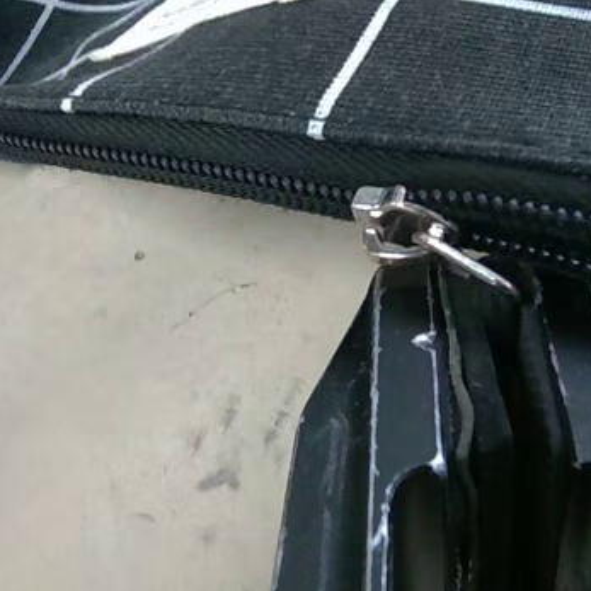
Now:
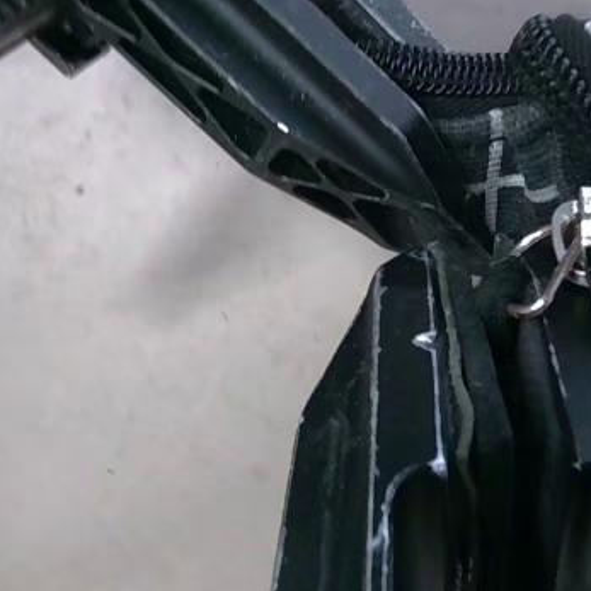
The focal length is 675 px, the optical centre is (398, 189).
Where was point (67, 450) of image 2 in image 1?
out of view
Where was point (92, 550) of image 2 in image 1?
out of view
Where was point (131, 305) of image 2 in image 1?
out of view
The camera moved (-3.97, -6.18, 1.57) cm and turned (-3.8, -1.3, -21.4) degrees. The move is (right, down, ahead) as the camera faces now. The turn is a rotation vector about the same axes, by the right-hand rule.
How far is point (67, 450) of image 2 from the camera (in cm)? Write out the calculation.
In image 1: out of view, so can't triangulate
Depth by eye ≈ 12.6 cm
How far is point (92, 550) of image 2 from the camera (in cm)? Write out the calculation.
In image 1: out of view, so can't triangulate
Depth by eye ≈ 12.1 cm
